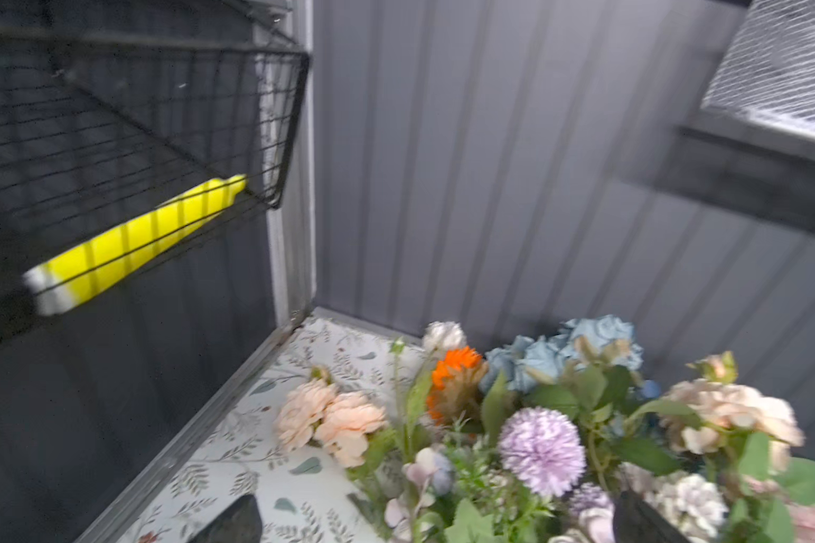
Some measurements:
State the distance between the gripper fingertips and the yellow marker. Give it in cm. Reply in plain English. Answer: The gap is 14.8 centimetres.
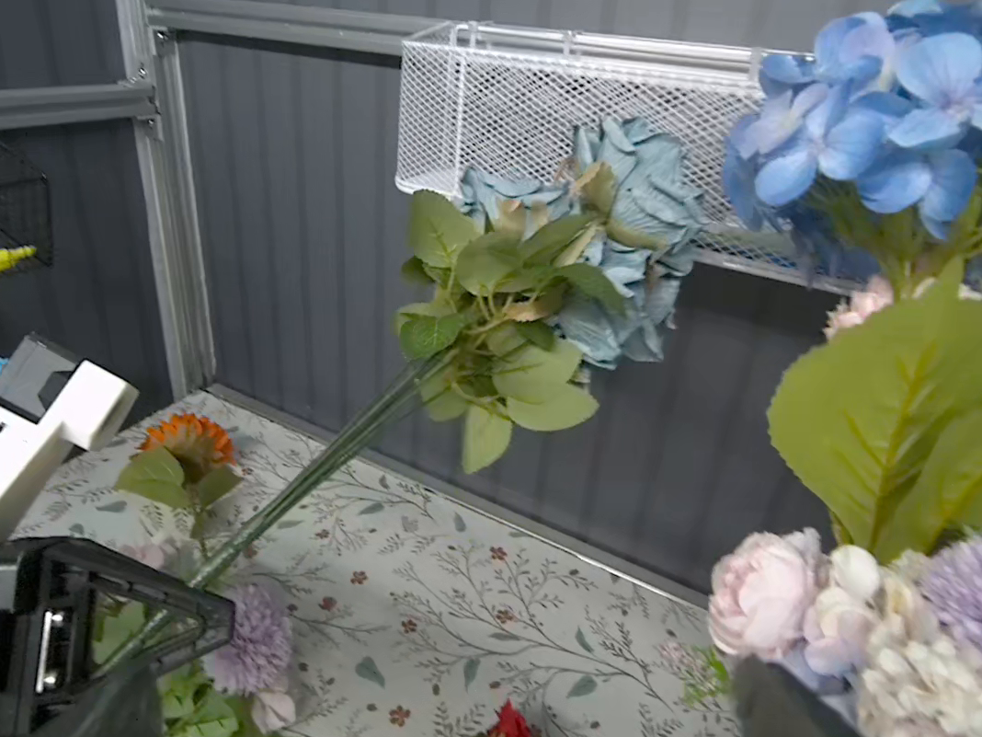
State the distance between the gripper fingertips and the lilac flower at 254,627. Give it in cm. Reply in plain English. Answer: The gap is 35.9 centimetres.
